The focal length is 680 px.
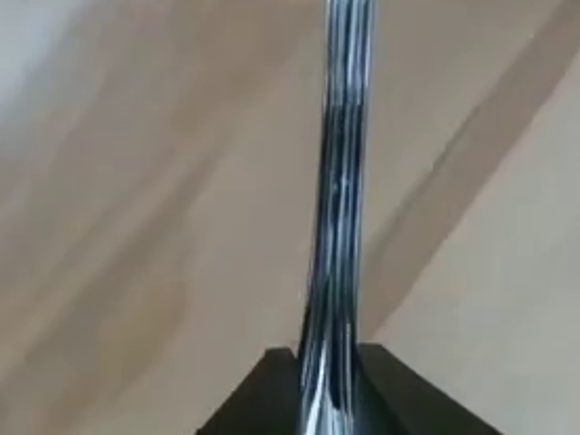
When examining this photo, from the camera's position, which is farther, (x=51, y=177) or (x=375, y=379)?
(x=51, y=177)

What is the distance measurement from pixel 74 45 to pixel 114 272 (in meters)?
0.054

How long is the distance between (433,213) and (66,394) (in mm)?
104

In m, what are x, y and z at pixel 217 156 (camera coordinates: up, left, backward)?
(0.015, 0.018, -0.168)

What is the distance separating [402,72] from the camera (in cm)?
17.8

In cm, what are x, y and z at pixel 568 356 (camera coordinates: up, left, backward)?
(-3.9, -7.7, -19.0)

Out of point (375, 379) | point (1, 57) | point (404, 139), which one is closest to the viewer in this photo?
point (375, 379)

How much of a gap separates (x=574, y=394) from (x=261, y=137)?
113mm

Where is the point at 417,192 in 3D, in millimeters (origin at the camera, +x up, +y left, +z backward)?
(6, -33, -179)

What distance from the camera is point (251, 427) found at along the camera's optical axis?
75 millimetres

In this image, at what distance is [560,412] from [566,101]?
0.086 metres

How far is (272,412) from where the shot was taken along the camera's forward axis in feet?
0.258

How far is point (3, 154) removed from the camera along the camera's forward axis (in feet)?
0.518

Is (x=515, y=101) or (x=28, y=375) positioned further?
(x=515, y=101)

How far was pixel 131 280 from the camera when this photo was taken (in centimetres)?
16.4

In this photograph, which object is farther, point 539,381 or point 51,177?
point 539,381

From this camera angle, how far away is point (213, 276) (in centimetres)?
16.9

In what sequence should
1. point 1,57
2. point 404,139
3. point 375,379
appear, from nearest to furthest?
1. point 375,379
2. point 1,57
3. point 404,139

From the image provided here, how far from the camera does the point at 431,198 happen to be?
180 mm

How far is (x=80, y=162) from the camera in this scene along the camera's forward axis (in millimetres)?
162

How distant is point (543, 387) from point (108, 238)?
124 mm

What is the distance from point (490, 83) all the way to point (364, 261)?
5.8cm

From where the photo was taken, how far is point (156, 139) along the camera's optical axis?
0.542 ft
